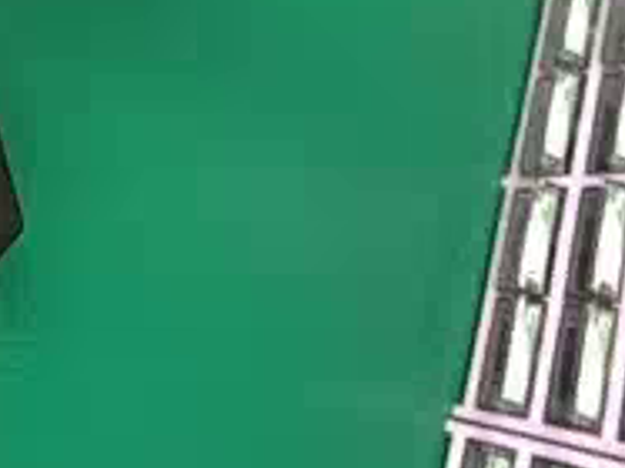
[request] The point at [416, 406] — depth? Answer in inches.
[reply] 17.8 in
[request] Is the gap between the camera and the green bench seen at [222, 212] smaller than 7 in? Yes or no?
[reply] no
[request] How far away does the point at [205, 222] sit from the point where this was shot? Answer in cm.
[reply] 32.6 cm
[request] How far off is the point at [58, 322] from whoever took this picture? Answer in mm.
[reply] 272 mm
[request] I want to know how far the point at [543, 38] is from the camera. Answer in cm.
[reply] 54.2 cm
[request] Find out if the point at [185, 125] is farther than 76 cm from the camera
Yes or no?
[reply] no
